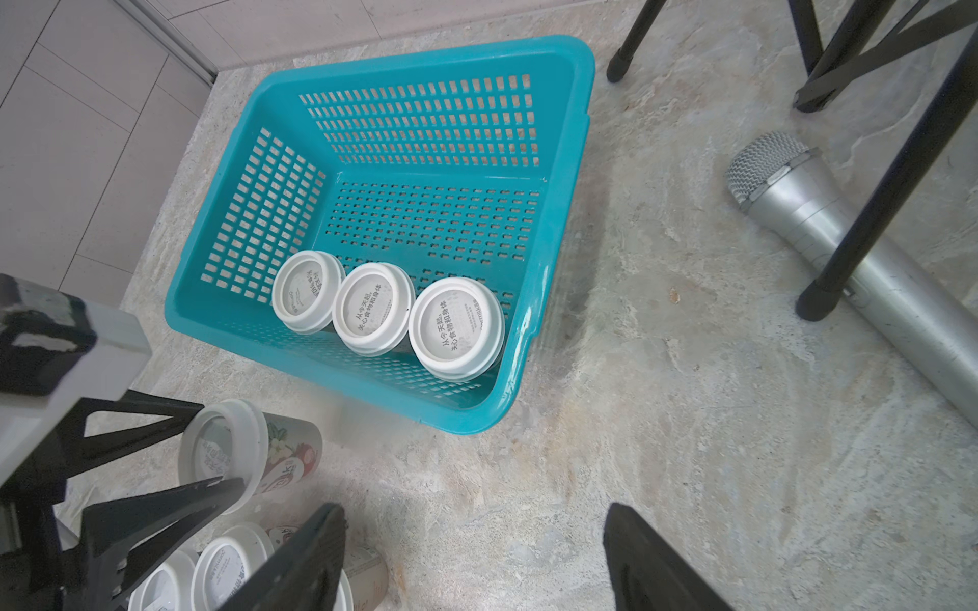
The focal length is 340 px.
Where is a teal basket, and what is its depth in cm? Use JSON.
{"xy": [405, 160], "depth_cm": 38.3}
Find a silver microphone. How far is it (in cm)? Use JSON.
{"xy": [782, 185], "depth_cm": 22.9}
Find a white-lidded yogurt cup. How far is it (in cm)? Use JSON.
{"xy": [375, 296], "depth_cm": 29.0}
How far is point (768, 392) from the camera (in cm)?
23.8
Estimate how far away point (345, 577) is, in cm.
25.9
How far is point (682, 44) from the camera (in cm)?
32.7
